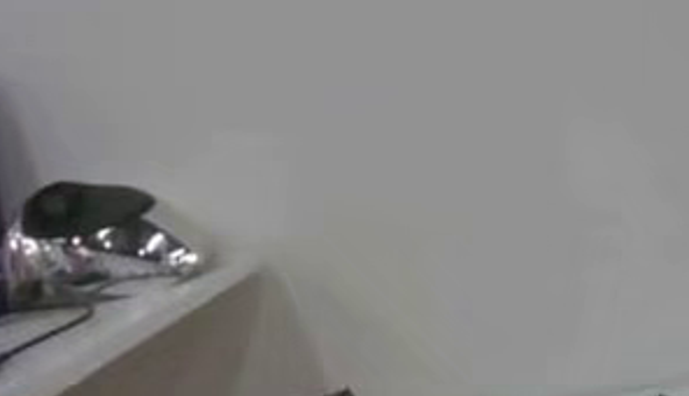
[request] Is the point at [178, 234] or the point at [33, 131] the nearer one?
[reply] the point at [178, 234]
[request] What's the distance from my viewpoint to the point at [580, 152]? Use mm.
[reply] 669 millimetres
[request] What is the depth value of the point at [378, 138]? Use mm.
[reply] 731 millimetres
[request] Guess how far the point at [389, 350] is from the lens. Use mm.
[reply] 756 millimetres
